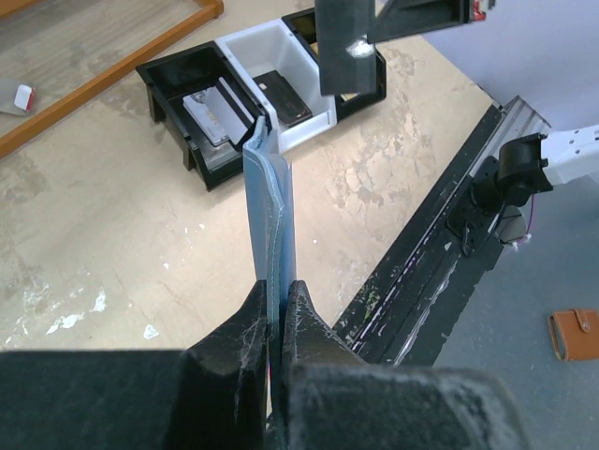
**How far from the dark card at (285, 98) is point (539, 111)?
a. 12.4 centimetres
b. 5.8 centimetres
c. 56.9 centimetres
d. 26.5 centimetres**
c. 56.9 centimetres

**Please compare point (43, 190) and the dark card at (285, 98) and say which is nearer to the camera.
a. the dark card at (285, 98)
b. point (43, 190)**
b. point (43, 190)

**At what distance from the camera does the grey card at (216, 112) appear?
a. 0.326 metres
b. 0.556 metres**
b. 0.556 metres

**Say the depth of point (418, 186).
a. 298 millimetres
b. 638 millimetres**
b. 638 millimetres

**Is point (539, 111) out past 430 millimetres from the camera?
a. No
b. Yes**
b. Yes

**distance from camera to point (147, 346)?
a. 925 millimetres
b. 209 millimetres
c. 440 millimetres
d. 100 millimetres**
c. 440 millimetres

